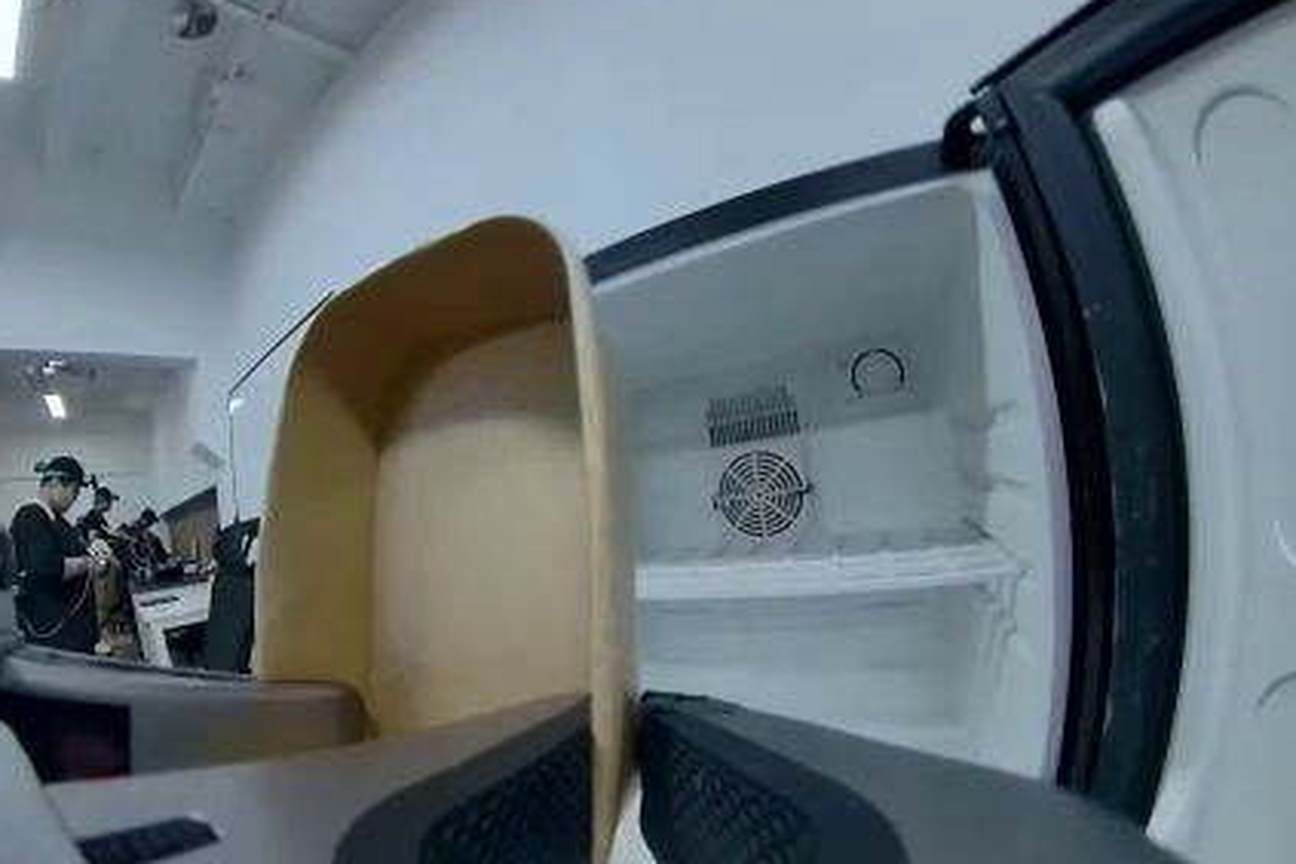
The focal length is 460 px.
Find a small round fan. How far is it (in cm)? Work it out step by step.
Pixel: (758, 494)
Endpoints: (729, 462), (792, 525)
Span in the image = √((792 - 729)² + (525 - 462)²) = 89 px
True span ≈ 8.4 cm
Depth = focal length · true span / span in the image = 460 · 8.4 / 89 = 43.4 cm
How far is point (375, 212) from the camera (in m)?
1.260
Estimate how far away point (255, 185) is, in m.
2.039
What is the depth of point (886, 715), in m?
0.373
